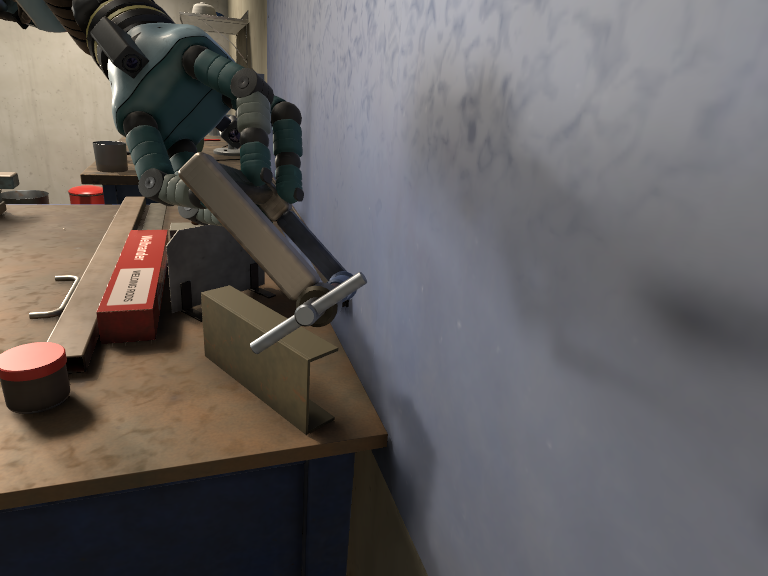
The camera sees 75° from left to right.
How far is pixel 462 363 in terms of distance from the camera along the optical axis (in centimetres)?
46.3

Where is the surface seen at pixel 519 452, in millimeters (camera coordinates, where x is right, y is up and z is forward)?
(103, -125, 383)

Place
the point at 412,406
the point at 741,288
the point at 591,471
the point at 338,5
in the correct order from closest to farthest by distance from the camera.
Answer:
the point at 741,288 < the point at 591,471 < the point at 412,406 < the point at 338,5

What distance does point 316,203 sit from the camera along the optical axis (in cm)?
103.7

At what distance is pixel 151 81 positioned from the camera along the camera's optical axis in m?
0.30

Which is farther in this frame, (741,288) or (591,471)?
(591,471)

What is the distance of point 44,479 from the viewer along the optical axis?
549mm

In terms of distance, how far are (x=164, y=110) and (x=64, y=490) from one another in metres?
0.46

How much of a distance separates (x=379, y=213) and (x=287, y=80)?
0.81 meters

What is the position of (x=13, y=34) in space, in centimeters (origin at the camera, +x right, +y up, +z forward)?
(-256.3, 175.3, 347.4)

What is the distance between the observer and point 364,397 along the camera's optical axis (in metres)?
0.74

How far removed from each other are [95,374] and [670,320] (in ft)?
2.49

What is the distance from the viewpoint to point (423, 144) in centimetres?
52.1

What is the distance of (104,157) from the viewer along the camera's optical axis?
182.6cm

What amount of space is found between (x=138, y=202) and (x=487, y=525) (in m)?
1.49

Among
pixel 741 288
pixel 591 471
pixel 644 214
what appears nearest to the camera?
pixel 741 288

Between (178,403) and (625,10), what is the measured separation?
2.186 ft

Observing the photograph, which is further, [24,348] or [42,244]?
[42,244]

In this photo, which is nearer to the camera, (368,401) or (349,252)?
(368,401)

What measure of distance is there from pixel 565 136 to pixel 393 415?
0.44m

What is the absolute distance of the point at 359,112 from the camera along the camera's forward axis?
0.72 meters

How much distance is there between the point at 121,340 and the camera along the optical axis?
0.83m

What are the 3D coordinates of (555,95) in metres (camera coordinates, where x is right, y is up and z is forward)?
(0.111, 0.124, 0.324)
